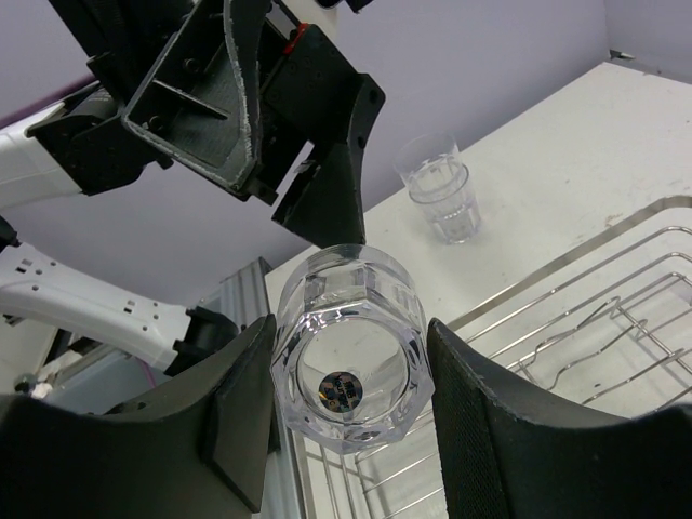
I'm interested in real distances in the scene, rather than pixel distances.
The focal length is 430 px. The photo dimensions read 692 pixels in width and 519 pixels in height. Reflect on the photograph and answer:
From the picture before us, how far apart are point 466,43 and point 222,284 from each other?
605mm

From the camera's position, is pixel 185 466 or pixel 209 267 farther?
pixel 209 267

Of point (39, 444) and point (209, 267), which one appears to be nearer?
point (39, 444)

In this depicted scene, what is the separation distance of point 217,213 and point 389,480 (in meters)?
0.517

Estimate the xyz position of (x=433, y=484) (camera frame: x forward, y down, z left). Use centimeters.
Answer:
(40.6, 21.1, -7.6)

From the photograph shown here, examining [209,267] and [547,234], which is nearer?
[547,234]

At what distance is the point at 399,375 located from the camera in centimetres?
12.1

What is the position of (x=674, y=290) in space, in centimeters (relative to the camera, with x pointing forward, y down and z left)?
(41.7, 2.4, -31.8)

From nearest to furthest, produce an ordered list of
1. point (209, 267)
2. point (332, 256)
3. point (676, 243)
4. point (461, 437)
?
point (461, 437) < point (332, 256) < point (676, 243) < point (209, 267)

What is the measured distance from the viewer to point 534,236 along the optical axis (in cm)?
54.6

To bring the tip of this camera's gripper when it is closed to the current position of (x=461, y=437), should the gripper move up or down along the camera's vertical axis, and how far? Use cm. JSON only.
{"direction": "down", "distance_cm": 2.3}

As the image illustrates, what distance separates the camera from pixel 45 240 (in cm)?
69.1

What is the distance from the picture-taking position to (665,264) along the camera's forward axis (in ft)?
1.442

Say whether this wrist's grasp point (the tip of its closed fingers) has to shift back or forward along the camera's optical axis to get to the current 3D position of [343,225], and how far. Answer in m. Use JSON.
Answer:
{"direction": "forward", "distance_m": 0.053}

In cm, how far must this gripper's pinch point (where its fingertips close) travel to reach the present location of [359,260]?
2.1

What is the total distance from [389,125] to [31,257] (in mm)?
542

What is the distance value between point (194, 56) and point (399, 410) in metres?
0.172

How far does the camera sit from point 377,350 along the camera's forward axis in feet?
0.392

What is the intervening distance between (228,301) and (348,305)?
0.698 m

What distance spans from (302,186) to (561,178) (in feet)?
1.592

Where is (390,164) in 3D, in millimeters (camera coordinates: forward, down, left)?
(769, -183, -66)

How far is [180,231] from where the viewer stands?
0.742 meters

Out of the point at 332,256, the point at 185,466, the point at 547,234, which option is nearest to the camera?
the point at 185,466

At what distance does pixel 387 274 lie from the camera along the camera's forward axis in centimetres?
14.6

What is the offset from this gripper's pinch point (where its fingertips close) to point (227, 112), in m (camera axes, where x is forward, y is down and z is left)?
(0.014, -0.077, 0.048)

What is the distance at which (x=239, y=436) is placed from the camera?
0.098 metres

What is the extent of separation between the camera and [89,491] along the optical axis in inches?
1.96
